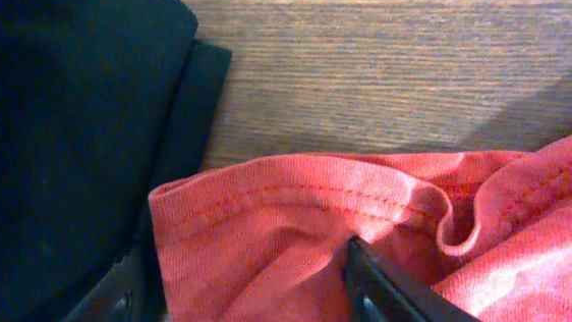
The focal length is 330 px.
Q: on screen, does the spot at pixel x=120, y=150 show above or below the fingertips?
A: Above.
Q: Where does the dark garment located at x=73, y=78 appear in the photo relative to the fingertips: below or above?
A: Above.
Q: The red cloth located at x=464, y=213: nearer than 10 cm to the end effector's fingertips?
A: Yes.
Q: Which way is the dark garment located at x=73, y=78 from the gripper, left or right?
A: left
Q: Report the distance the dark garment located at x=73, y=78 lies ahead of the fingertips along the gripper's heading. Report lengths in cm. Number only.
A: 2.4
